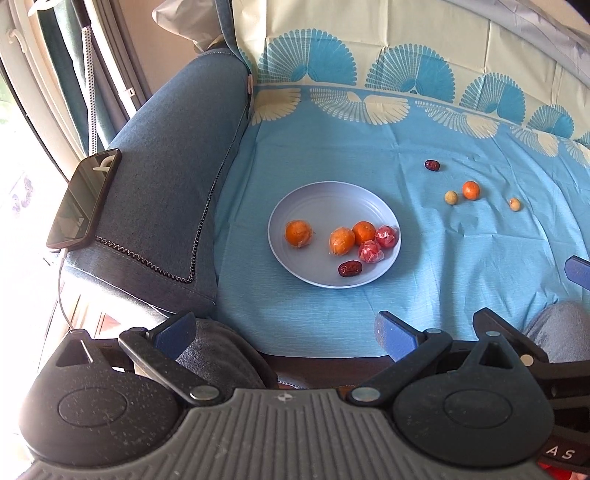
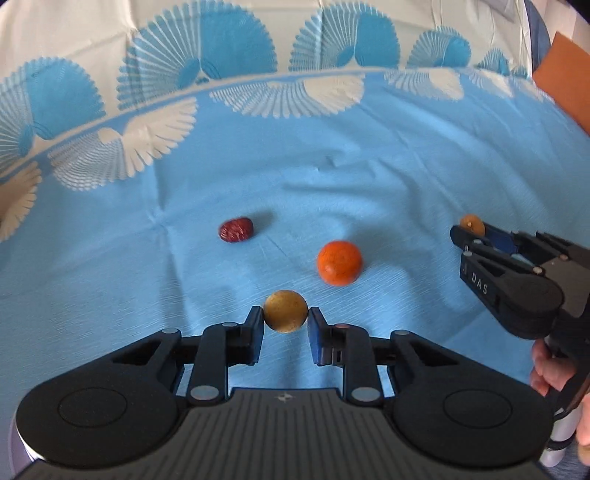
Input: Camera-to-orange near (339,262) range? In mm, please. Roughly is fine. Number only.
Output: 207
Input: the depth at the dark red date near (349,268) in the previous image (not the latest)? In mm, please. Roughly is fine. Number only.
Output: 363
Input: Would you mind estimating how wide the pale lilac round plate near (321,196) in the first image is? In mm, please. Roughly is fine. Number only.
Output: 194
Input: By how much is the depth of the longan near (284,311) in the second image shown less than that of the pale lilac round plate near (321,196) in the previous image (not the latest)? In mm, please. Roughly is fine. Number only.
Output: 308
